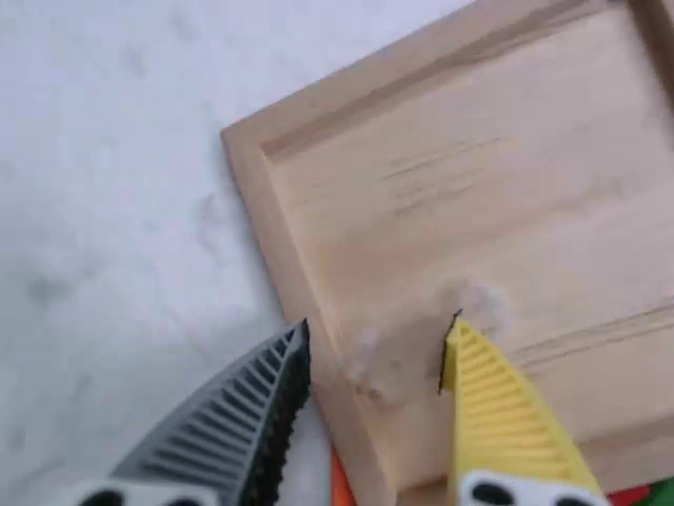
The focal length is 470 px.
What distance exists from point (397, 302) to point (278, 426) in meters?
0.055

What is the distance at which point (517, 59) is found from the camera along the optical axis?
0.421ft

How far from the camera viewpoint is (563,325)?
132 mm

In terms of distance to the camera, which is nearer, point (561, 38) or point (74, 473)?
point (561, 38)

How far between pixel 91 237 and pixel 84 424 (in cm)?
5.8

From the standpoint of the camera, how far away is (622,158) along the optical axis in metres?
0.128

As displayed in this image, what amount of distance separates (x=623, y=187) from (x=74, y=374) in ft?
0.550

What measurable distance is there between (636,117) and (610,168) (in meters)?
0.016

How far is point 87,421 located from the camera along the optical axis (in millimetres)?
147

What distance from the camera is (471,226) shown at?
133 mm

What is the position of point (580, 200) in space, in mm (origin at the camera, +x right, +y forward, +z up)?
(66, 129, 14)

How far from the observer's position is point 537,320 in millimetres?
133

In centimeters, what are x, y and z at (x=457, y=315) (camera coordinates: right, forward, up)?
(3.4, 13.4, -1.8)

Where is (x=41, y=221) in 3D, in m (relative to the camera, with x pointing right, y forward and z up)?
(-0.089, 0.143, 0.009)

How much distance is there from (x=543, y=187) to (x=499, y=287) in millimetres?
30

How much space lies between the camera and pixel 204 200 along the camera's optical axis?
5.50 inches

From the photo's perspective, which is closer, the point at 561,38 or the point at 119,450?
the point at 561,38

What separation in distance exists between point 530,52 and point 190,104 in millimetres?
95

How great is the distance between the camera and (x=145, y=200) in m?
0.141

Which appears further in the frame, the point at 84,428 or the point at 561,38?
the point at 84,428

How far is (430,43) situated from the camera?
0.132m
